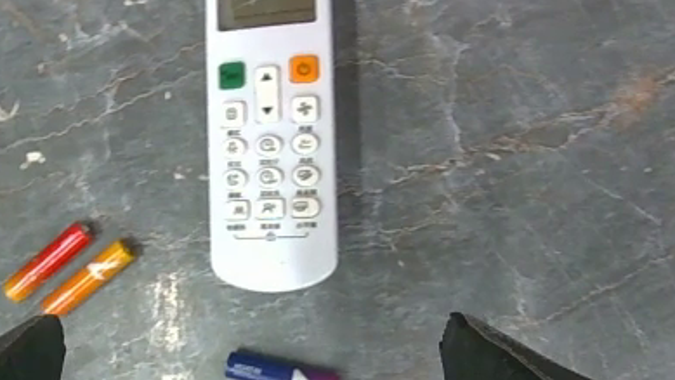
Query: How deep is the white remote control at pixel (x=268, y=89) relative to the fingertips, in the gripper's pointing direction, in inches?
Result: 4.5 inches along the approach axis.
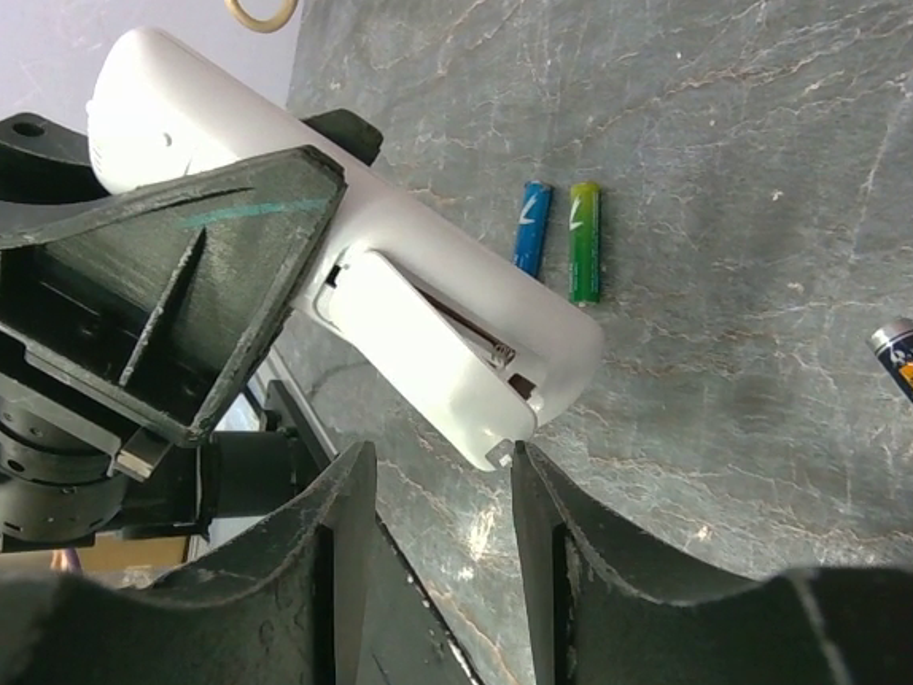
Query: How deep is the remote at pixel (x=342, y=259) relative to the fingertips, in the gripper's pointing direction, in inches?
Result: 1.5 inches along the approach axis.
